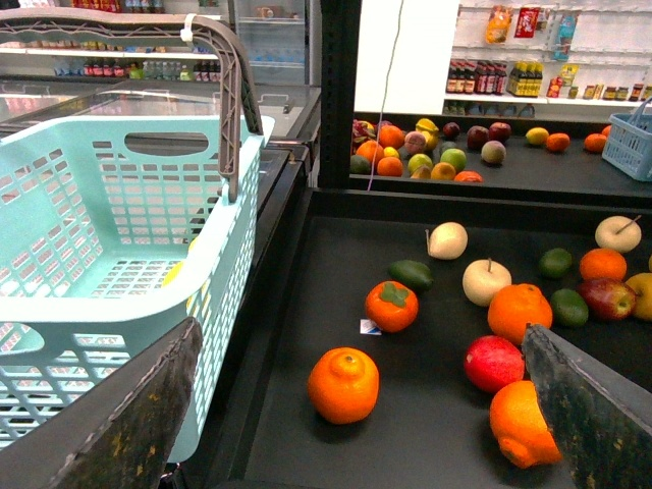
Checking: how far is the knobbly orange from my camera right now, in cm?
about 49.1 cm
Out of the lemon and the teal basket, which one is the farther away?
the lemon
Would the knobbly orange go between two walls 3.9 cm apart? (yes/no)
no
